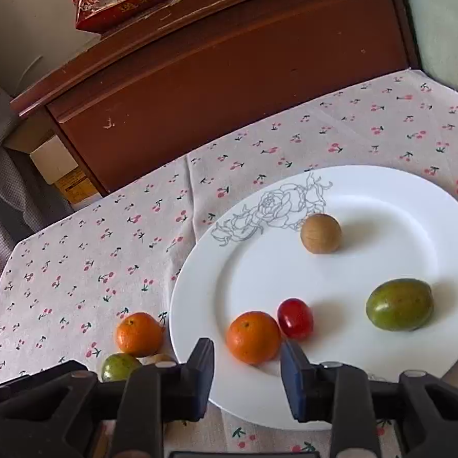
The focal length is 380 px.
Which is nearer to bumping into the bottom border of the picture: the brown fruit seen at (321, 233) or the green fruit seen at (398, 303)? the green fruit
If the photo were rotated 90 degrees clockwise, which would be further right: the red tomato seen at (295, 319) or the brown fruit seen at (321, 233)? the brown fruit
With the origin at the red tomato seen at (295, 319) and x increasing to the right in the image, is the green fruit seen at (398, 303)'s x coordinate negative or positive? positive
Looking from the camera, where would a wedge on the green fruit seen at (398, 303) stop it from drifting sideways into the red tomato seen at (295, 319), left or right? left
